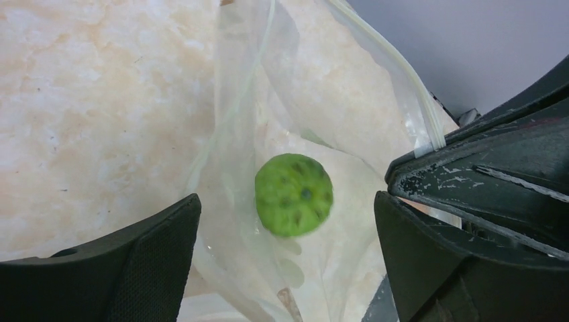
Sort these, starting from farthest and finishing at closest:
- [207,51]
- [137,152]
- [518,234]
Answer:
1. [207,51]
2. [137,152]
3. [518,234]

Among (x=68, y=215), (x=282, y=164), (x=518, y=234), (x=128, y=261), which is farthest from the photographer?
(x=68, y=215)

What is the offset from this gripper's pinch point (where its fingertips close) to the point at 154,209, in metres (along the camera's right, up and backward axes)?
(-0.147, -0.034, -0.165)

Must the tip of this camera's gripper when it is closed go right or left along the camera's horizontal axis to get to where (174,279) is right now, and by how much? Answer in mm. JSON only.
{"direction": "left", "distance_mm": 45}

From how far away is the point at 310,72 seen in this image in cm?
45.2

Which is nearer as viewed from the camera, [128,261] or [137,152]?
[128,261]

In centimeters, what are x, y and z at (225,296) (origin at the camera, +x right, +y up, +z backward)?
(-6.9, -14.7, -31.3)

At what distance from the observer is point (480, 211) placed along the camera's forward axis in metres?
0.13

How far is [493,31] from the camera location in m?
0.48

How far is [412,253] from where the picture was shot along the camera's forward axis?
102 mm

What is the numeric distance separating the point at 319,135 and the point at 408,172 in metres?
0.30

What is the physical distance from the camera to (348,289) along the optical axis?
38.0 centimetres

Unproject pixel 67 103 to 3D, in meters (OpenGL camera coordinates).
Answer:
(-0.238, 0.062, -0.307)

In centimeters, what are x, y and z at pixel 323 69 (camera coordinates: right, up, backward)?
(5.5, 14.7, -46.4)

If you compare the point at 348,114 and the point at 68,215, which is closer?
the point at 68,215

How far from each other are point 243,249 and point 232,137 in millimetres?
139

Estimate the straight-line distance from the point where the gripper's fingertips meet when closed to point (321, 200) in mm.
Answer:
97

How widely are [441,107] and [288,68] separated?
336 millimetres

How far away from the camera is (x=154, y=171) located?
1.065ft

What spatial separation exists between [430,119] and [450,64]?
527mm

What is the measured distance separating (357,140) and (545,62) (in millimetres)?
336

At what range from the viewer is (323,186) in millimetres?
246

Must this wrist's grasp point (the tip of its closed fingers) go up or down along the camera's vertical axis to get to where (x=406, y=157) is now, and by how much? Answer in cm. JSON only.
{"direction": "up", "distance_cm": 2.1}

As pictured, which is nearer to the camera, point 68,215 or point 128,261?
point 128,261

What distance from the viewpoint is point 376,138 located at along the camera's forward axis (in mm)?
469

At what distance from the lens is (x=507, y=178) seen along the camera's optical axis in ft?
0.39

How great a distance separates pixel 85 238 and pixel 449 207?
1.043 feet
